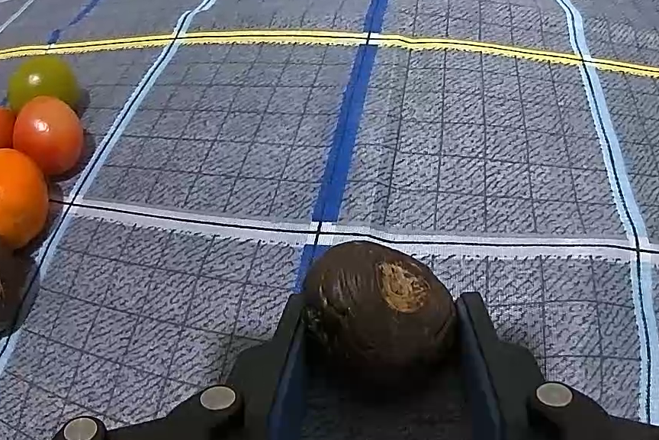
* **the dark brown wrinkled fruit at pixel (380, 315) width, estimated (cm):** 4
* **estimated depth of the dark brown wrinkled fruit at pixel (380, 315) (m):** 0.10
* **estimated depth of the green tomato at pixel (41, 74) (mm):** 165
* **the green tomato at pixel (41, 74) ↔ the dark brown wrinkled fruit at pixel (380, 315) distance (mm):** 184
